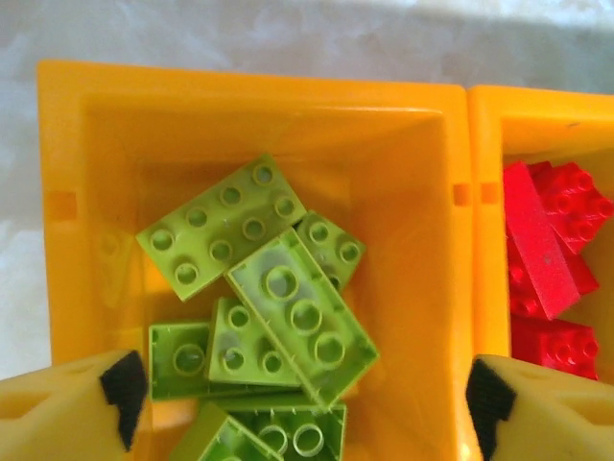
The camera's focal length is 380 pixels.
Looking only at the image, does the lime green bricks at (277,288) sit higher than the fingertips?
Yes.
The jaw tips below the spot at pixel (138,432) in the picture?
No.
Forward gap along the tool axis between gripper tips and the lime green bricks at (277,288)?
Approx. 0.050 meters.
